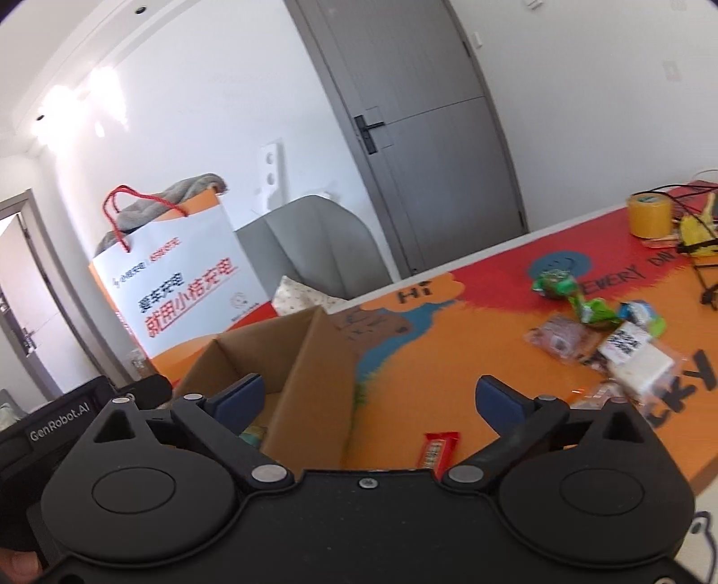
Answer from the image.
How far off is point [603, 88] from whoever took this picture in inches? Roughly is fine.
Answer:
27 inches
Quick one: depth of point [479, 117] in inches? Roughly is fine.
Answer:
65 inches
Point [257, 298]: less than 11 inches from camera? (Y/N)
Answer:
N
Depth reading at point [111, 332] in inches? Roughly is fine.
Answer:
86 inches
